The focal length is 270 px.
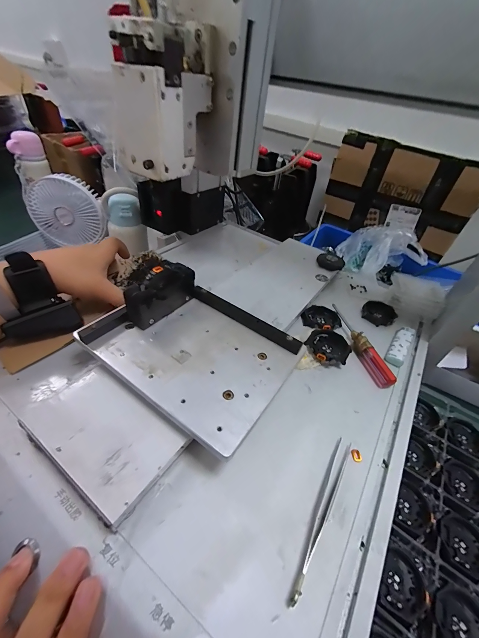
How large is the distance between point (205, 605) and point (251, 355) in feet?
0.604

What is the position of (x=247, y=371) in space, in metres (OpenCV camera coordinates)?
(0.008, 0.051, 0.266)

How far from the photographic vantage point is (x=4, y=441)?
229 millimetres

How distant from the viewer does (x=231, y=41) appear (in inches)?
10.18

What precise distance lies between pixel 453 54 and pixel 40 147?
0.910 meters

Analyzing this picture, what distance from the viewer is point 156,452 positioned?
0.217m

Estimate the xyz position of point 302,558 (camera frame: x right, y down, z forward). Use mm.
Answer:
(46, 174, 196)

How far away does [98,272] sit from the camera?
32.5 cm

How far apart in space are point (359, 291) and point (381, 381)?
0.653ft

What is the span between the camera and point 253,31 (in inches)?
10.68

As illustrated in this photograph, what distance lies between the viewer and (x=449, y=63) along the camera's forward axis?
340mm

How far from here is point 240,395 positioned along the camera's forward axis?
24.5 cm

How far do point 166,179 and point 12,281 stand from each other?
0.188 meters

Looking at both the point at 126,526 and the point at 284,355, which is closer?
the point at 126,526

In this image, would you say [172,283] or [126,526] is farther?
[172,283]

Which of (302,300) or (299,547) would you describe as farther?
(302,300)

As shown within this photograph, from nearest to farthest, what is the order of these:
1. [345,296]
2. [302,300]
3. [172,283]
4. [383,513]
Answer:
[383,513] < [172,283] < [302,300] < [345,296]

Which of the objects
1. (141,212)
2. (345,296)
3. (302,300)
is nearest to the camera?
(302,300)

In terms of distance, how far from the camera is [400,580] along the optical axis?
0.252 meters

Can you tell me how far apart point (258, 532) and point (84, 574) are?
4.65 inches

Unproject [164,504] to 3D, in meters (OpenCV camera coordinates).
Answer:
(-0.059, 0.145, 0.211)

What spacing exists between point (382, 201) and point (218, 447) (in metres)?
0.783

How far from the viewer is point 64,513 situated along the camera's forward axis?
200 millimetres
